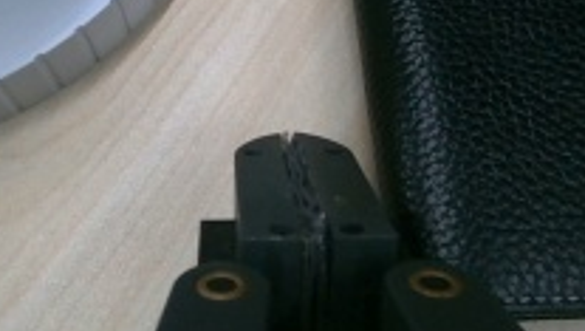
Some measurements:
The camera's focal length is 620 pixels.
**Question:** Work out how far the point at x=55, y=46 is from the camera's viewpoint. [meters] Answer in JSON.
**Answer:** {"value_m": 0.126}

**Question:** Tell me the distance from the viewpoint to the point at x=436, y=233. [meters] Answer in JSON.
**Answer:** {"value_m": 0.120}

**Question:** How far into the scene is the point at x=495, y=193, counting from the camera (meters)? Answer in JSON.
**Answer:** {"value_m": 0.123}

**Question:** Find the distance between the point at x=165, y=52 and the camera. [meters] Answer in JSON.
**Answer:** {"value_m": 0.143}

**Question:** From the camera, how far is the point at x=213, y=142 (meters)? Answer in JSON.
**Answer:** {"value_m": 0.137}

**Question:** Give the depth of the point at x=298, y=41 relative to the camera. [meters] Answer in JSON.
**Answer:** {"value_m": 0.146}

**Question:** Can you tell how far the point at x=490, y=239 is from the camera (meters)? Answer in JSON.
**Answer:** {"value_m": 0.120}

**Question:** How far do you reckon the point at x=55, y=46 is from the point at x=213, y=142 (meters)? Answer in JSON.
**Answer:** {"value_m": 0.040}

